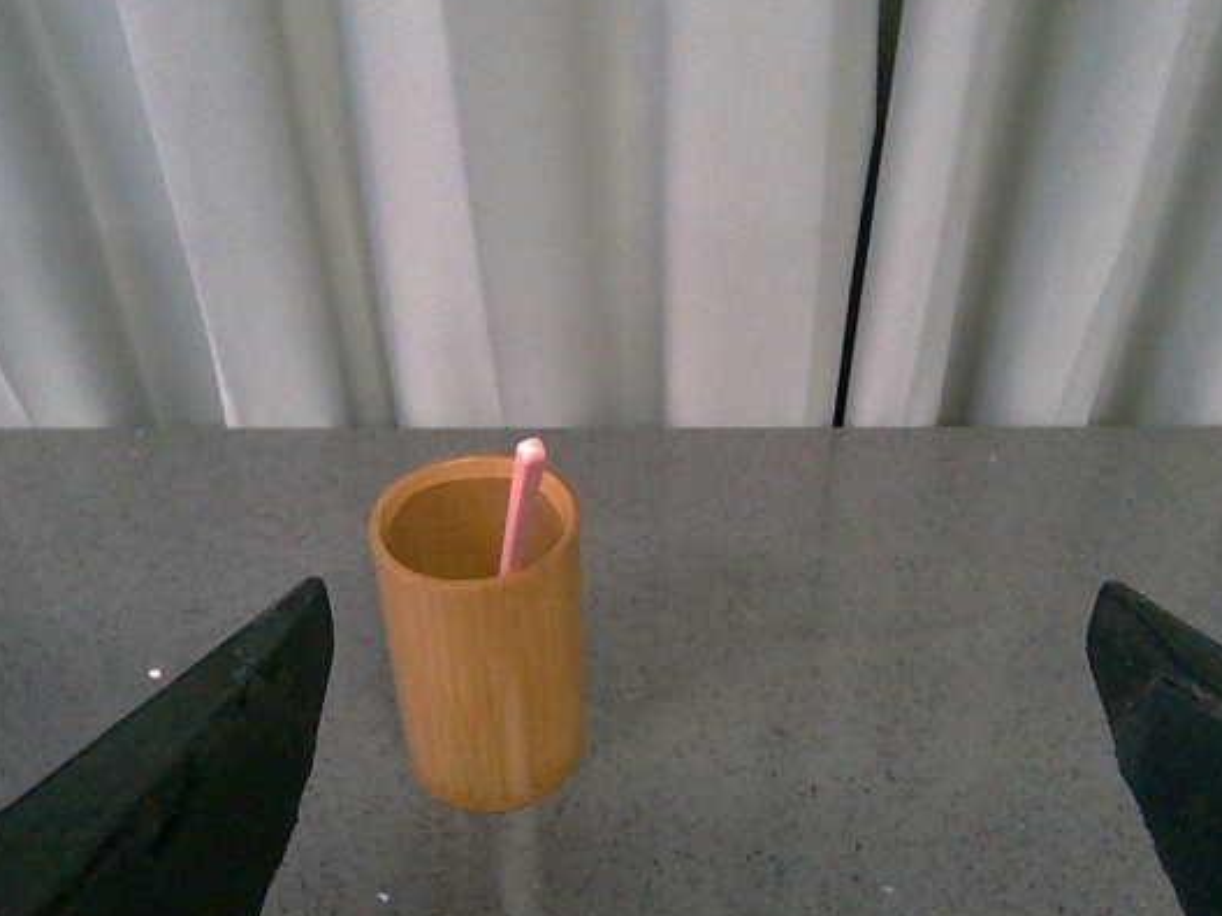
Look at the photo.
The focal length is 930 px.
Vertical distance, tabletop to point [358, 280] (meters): 0.099
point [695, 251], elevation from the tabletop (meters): 0.134
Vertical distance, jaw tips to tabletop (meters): 0.280
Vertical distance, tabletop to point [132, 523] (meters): 0.000
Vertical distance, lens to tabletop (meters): 0.350
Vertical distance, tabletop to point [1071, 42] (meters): 0.258
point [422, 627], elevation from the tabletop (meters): 0.106
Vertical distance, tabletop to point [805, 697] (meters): 0.000
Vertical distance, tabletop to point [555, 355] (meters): 0.052
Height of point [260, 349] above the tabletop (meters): 0.067
